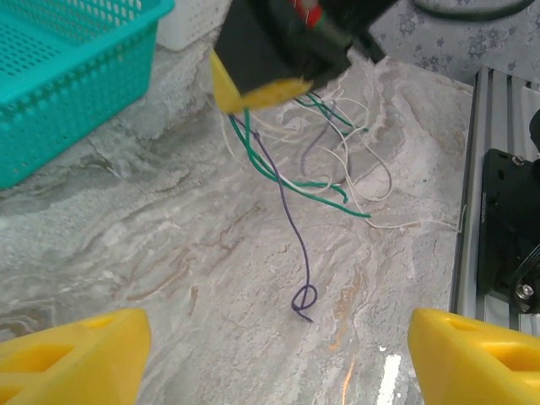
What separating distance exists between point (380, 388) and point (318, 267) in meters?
0.10

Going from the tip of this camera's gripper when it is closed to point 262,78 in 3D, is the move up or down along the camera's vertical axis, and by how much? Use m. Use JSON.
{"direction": "up", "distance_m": 0.104}

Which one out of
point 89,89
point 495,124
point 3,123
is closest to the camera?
point 3,123

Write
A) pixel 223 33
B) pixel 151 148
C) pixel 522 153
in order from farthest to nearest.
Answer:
pixel 522 153
pixel 151 148
pixel 223 33

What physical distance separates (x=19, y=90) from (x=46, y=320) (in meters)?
0.16

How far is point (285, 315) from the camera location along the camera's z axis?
26.2cm

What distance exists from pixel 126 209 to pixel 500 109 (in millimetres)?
509

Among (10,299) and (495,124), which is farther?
(495,124)

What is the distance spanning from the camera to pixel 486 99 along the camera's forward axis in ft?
1.57

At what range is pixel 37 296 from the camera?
0.25 meters

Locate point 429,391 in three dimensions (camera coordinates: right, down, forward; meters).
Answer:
(0.039, 0.048, 0.083)

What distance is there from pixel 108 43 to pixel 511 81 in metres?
0.57

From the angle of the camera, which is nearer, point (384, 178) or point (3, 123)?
point (3, 123)

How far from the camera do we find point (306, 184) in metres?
0.34

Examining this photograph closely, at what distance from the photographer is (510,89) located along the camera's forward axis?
50.4 cm

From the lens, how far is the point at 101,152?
1.092 ft

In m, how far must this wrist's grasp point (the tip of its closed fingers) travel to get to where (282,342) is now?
0.17

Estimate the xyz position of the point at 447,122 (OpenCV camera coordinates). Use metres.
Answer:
(0.229, -0.106, 0.434)

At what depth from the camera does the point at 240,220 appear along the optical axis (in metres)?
0.31

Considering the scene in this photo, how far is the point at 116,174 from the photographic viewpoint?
0.32 metres

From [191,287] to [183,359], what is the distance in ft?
0.17

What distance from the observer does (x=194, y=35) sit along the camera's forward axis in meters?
0.45

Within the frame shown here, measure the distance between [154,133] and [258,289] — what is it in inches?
8.09

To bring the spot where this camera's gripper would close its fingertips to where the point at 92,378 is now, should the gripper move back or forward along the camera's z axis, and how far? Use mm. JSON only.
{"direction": "back", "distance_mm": 25}

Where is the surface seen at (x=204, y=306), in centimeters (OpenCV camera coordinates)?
(-5.4, 8.1, 25.8)

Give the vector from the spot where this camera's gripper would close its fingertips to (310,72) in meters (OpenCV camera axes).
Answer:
(0.019, -0.108, 0.093)

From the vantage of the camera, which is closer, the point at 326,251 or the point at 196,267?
the point at 196,267
